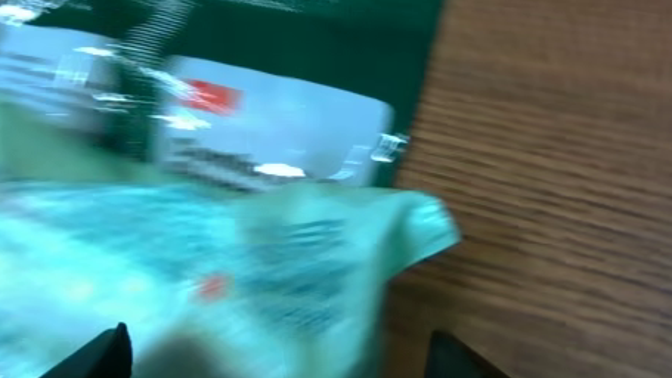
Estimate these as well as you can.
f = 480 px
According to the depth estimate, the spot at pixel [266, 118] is 131 millimetres from the camera.
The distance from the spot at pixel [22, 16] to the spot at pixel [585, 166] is 175 millimetres.
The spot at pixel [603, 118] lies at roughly 125 millimetres from the camera.
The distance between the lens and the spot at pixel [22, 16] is 147 millimetres.
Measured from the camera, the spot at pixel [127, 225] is 108 millimetres away.
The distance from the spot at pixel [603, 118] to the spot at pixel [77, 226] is 131 millimetres.
